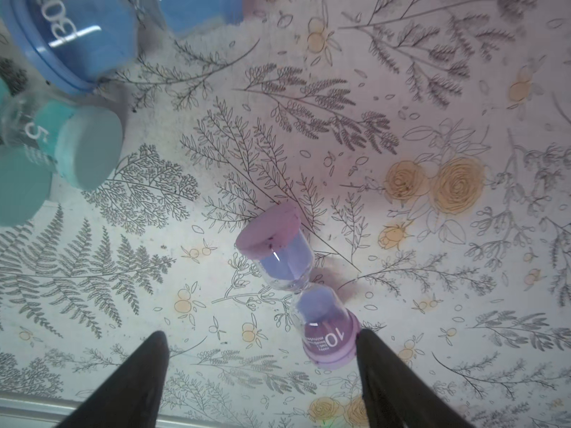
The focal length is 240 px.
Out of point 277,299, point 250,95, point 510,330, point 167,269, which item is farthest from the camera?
point 510,330

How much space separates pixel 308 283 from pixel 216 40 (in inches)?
6.34

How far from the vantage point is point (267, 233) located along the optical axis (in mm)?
138

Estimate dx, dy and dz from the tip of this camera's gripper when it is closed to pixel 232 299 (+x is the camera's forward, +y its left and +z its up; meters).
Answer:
(0.092, 0.033, -0.014)

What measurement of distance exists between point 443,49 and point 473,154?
0.071m

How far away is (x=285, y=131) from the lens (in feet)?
0.523

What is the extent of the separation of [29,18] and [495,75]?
260 millimetres

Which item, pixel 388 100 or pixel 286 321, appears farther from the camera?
pixel 286 321

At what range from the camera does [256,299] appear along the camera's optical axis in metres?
0.190

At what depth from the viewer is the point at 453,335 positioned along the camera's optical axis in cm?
23.2

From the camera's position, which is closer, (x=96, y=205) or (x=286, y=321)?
(x=96, y=205)

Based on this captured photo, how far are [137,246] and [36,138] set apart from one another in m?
0.084

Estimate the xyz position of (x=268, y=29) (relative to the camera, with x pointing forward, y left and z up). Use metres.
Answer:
(0.142, 0.011, 0.103)

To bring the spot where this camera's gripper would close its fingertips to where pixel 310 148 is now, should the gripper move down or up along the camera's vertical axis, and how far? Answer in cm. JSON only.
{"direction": "up", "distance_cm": 9.1}

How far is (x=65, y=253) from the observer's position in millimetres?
157

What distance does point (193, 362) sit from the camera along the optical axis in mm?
198

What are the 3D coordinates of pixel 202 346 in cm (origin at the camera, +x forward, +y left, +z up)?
(19.5, 7.0, -10.3)

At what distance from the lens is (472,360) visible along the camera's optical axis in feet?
0.800

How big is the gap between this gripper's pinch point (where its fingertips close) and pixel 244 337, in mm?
117

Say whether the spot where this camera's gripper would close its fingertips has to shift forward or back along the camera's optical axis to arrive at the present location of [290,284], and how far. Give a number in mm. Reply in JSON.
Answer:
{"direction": "forward", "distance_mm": 73}

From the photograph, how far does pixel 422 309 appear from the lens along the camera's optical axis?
0.218m

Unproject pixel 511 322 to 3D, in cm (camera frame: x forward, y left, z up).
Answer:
(23.7, -19.8, -8.9)

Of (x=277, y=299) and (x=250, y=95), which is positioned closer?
(x=250, y=95)

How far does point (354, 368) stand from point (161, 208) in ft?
0.687

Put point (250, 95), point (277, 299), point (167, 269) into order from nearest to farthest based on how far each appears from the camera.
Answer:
1. point (250, 95)
2. point (167, 269)
3. point (277, 299)

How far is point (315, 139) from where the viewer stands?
0.538 feet

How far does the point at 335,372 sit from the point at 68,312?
22.7cm
